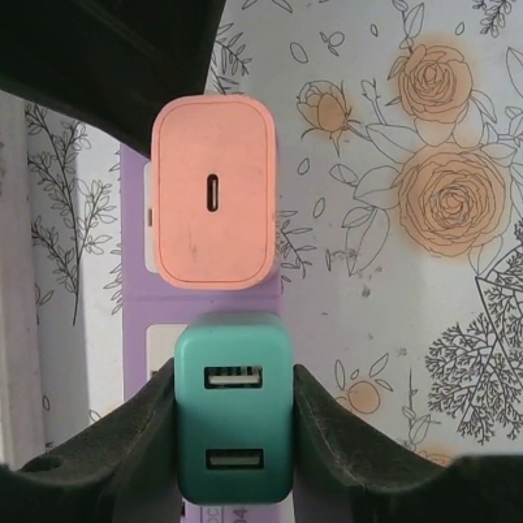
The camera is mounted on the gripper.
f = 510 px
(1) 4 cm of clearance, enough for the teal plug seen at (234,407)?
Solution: Yes.
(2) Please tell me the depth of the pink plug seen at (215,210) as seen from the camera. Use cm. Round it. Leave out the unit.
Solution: 11
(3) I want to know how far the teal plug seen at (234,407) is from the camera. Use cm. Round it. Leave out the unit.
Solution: 11
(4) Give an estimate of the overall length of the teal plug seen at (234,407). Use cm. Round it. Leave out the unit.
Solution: 4
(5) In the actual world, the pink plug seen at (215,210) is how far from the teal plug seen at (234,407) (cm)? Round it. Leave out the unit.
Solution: 4
